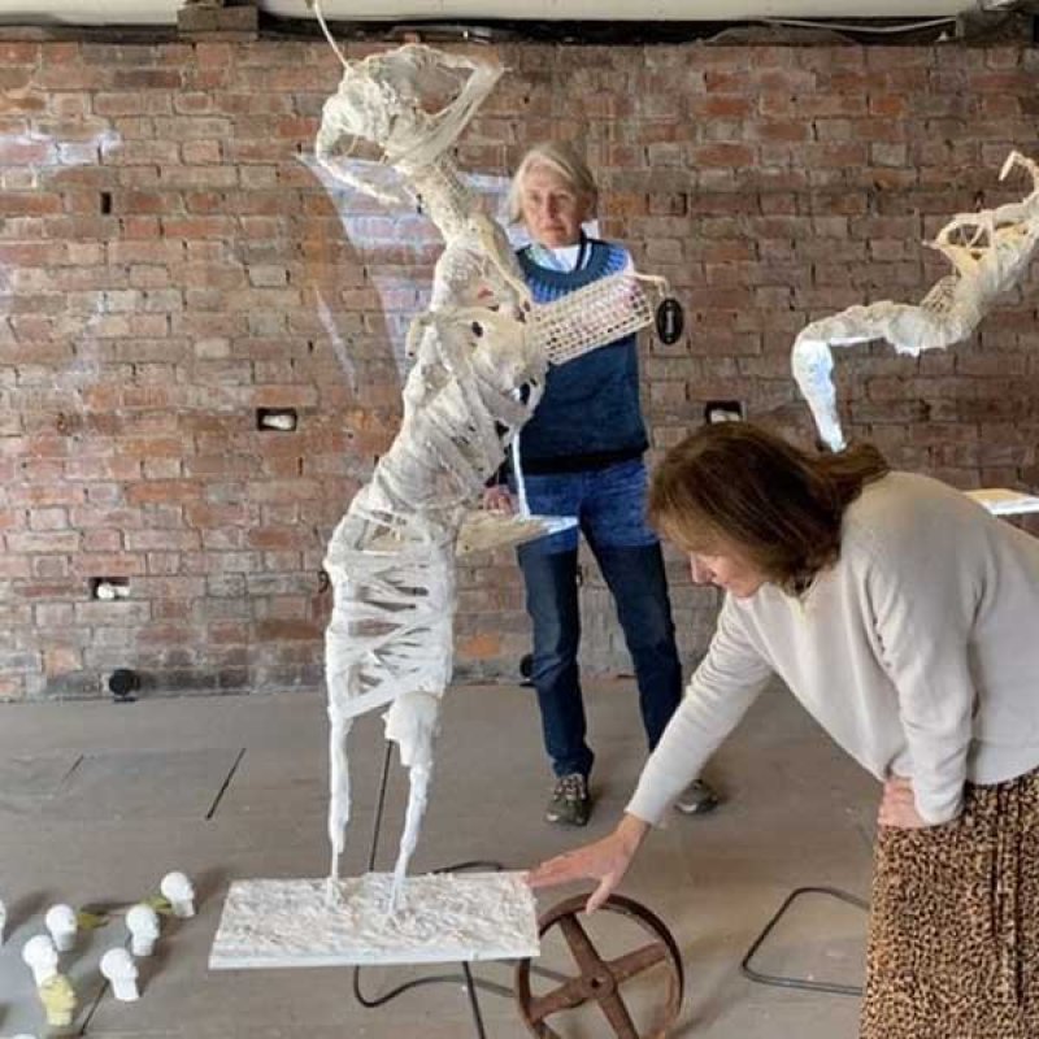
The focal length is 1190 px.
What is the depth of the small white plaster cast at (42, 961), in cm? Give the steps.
Endpoints: (31, 937), (52, 978)
Physical size ≈ 7.8 cm
Size in the image = √((52 − 31)² + (978 − 937)²) = 46 px
Distance = focal length × physical size ÷ size in the image = 1190 × 7.8 ÷ 46 = 201.8 cm
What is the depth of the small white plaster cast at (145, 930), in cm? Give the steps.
Endpoints: (137, 904), (149, 955)
Physical size ≈ 9.7 cm
Size in the image = √((149 − 137)² + (955 − 904)²) = 52 px
Distance = focal length × physical size ÷ size in the image = 1190 × 9.7 ÷ 52 = 222.0 cm
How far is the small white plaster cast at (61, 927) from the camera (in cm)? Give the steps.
Endpoints: (62, 903), (62, 951)
Physical size ≈ 8.9 cm
Size in the image = 951 − 903 = 48 px
Distance = focal length × physical size ÷ size in the image = 1190 × 8.9 ÷ 48 = 220.6 cm
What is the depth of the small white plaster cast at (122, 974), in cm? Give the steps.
Endpoints: (109, 949), (136, 1000)
Physical size ≈ 9.9 cm
Size in the image = √((136 − 109)² + (1000 − 949)²) = 58 px
Distance = focal length × physical size ÷ size in the image = 1190 × 9.9 ÷ 58 = 203.1 cm
